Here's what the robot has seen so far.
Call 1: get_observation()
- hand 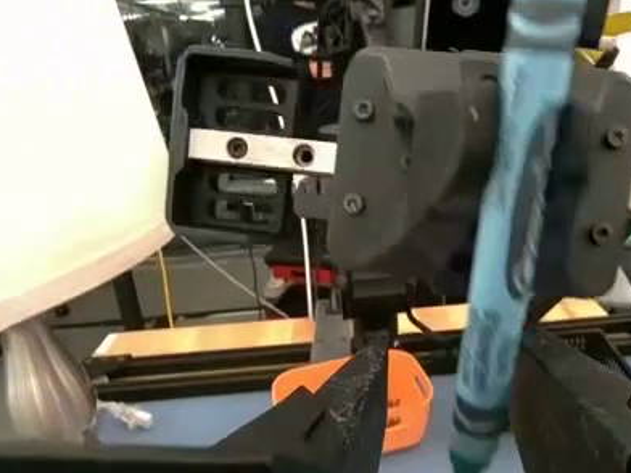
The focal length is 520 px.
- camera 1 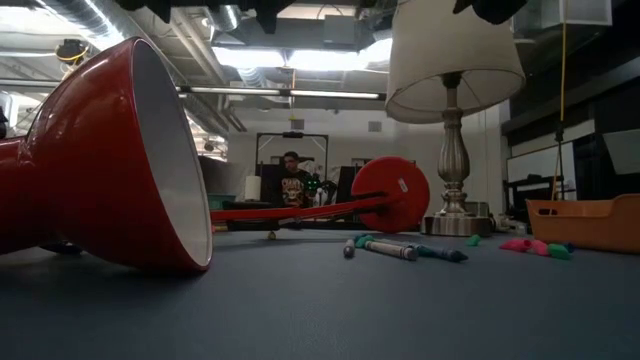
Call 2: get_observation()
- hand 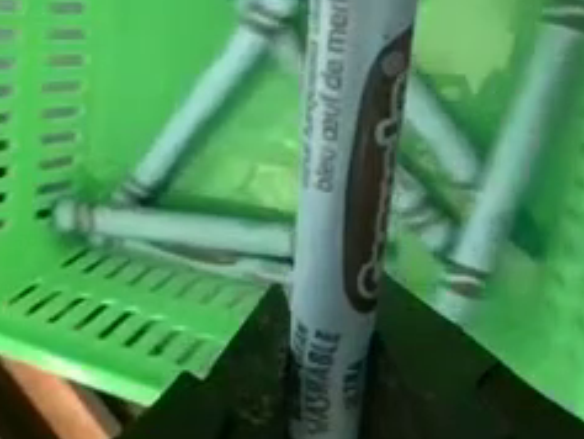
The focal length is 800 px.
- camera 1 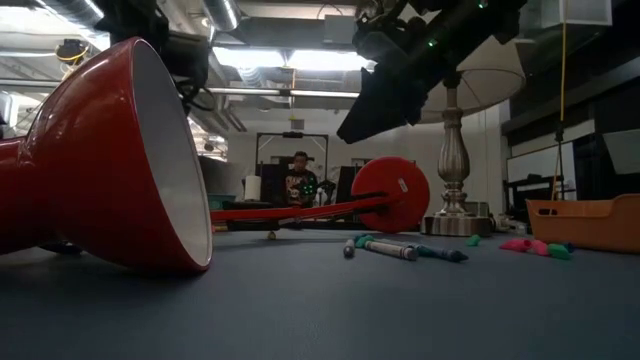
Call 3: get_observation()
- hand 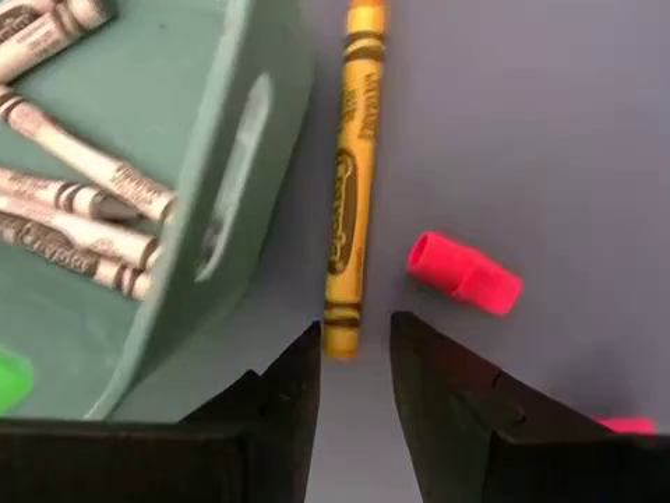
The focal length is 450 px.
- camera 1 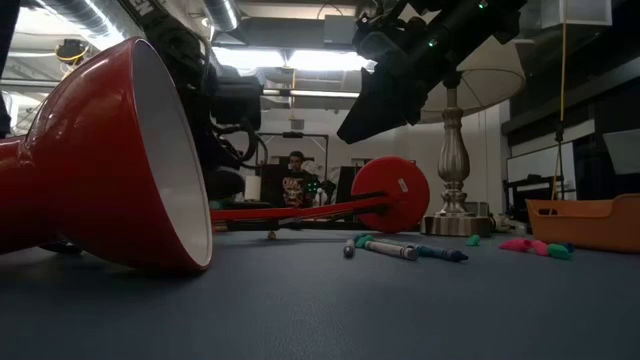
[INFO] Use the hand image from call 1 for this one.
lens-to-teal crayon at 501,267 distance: 7.7 cm
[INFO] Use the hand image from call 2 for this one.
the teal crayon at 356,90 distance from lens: 6.7 cm
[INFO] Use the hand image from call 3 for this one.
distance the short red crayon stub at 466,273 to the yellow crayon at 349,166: 3.5 cm
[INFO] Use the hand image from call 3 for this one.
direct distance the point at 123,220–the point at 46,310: 3.7 cm
